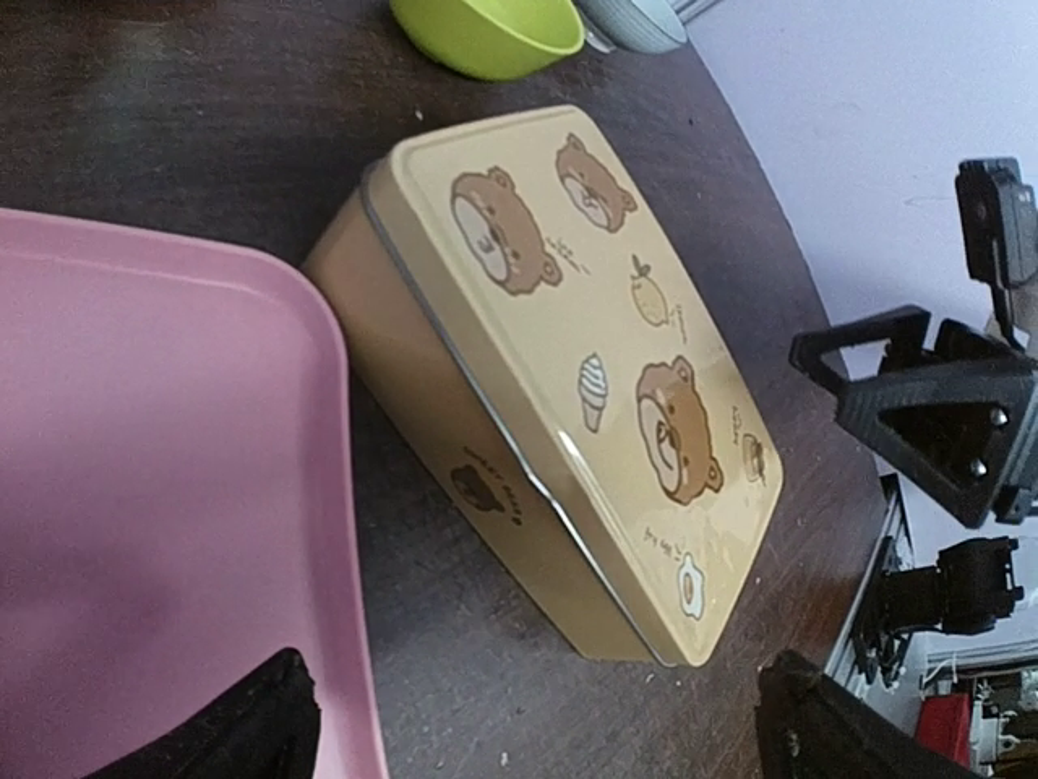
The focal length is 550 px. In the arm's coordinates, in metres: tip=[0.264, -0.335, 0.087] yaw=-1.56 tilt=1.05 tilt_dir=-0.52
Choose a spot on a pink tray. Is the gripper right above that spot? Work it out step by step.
Pink tray: at (179, 536)
Spot straight below the gripper: (369, 661)
Offset right in the image ≈ -0.060 m
Offset up in the image ≈ 0.027 m
Image right, in the arm's axes = (cos(yaw), sin(yaw)) = (cos(-1.56), sin(-1.56)) = (0.011, -1.000)
Image up, in the arm's axes = (-sin(yaw), cos(yaw)) = (1.000, 0.011)
Move = offset right × image right + offset up × image up = -0.060 × (0.011, -1.000) + 0.027 × (1.000, 0.011) = (0.026, 0.060) m
New position = tip + move = (0.264, -0.335) + (0.026, 0.060) = (0.290, -0.275) m
Length of the move = √(0.026² + 0.060²) = 0.065 m
Lined up (within 0.02 m)? 0.065 ≥ 0.02, so no
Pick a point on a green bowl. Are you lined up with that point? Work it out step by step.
Green bowl: at (488, 39)
Spot straight below the gripper: (369, 661)
Offset right in the image ≈ -0.006 m (measured in the arm's xy plane; from this camera angle, the point appears right of the landing spot)
Offset up in the image ≈ 0.243 m
Image right, in the arm's axes = (cos(yaw), sin(yaw)) = (cos(-1.56), sin(-1.56)) = (0.011, -1.000)
Image up, in the arm's axes = (-sin(yaw), cos(yaw)) = (1.000, 0.011)
Move = offset right × image right + offset up × image up = -0.006 × (0.011, -1.000) + 0.243 × (1.000, 0.011) = (0.243, 0.009) m
New position = tip + move = (0.264, -0.335) + (0.243, 0.009) = (0.507, -0.326) m
Length of the move = √(0.243² + 0.009²) = 0.243 m
Lined up (within 0.02 m)? 0.243 ≥ 0.02, so no
